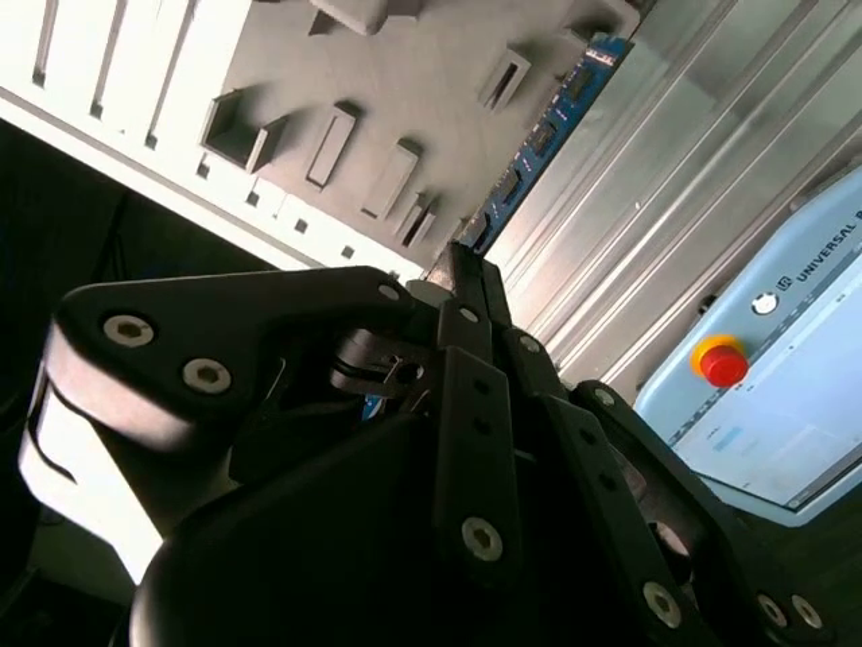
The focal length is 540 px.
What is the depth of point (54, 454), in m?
0.082
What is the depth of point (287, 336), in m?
0.094
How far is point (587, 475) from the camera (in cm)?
8.6
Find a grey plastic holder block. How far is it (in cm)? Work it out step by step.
Pixel: (402, 162)
Edge pixels: (371, 217), (409, 150)
Span in the image = √((409 − 371)² + (217 − 150)²) = 77 px
Physical span ≈ 5.4 cm
Depth = focal length × physical span ÷ span in the image = 540 × 5.4 ÷ 77 = 37.9 cm
